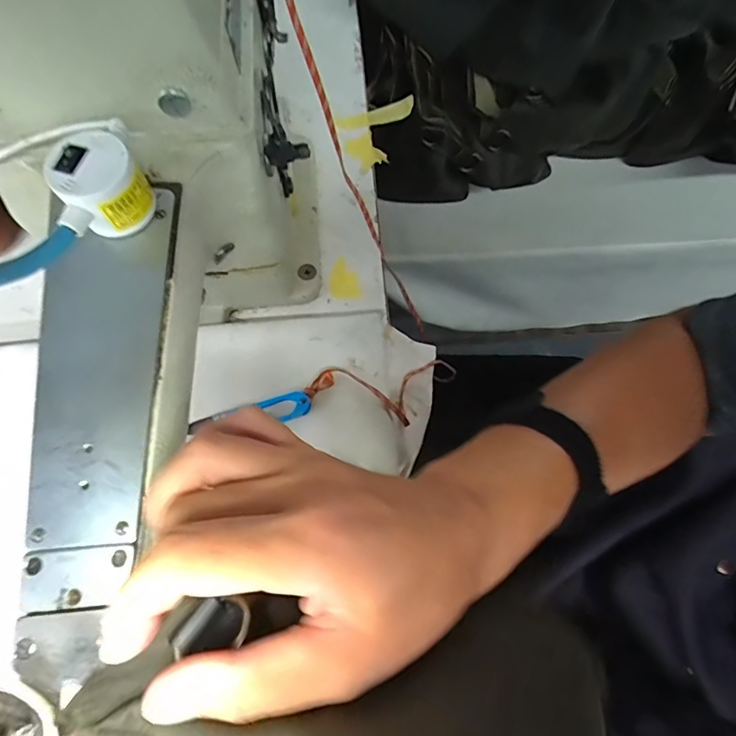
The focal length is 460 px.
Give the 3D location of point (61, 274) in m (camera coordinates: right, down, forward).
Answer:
(-0.144, -0.044, 0.218)

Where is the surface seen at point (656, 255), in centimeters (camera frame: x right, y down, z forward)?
(40.1, -15.7, 64.4)

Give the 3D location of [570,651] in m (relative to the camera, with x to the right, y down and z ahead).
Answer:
(0.080, 0.112, 0.183)

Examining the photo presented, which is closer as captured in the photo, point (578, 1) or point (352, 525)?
point (352, 525)

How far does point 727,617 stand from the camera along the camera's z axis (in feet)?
1.142

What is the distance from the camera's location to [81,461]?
0.194m

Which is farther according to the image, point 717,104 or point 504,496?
point 717,104

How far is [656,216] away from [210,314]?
2.103ft

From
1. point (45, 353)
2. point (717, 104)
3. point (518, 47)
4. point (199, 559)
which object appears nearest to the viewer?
point (199, 559)

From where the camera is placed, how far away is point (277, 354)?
34.4cm

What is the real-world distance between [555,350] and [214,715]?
107.8 centimetres

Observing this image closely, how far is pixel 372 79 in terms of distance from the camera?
512 mm

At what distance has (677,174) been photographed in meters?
0.655

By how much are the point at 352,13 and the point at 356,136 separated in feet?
0.495

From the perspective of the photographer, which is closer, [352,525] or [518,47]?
[352,525]

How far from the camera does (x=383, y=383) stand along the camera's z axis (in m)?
0.350

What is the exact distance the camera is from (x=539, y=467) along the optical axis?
8.86 inches

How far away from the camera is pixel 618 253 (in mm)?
641

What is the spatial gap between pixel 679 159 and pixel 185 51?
27.15 inches

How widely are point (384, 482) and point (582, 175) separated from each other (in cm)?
63.5

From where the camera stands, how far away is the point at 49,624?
173 mm

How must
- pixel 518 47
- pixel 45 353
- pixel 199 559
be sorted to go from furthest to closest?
pixel 518 47 > pixel 45 353 > pixel 199 559

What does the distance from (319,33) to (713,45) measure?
42.1 centimetres
